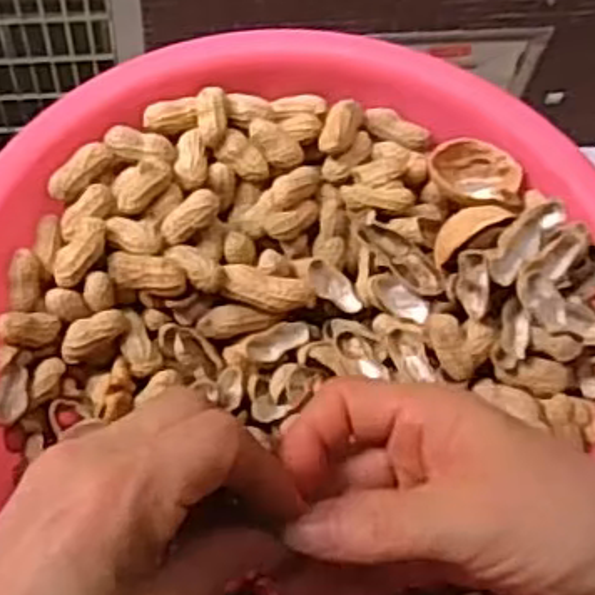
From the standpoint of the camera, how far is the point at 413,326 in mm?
389

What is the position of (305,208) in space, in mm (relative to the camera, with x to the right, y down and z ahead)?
(3, -36, 397)

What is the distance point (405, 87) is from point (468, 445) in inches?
6.57

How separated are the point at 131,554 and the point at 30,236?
0.531 ft

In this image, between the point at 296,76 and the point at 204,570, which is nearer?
the point at 204,570

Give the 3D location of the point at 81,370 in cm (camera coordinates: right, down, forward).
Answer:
(-8.4, 2.8, 38.0)

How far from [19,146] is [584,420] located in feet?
0.77

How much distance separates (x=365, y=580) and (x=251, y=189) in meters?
0.16

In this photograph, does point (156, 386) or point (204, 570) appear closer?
point (204, 570)

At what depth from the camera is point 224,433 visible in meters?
0.27

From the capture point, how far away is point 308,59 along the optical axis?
40.7 centimetres

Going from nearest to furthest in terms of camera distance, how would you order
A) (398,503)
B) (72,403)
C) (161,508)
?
(161,508)
(398,503)
(72,403)

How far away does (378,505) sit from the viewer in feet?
0.97

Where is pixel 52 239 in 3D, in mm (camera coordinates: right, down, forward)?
(-97, -23, 382)

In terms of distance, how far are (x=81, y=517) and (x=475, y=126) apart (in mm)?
232

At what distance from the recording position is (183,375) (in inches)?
15.14

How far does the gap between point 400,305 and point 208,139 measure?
10.1 cm

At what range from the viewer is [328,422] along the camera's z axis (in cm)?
32.2

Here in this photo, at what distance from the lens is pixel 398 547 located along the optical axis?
0.956 feet

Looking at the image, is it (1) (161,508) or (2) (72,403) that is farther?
(2) (72,403)

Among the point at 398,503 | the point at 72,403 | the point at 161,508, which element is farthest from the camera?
the point at 72,403

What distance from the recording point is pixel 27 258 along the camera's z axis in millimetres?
372

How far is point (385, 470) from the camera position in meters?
0.33
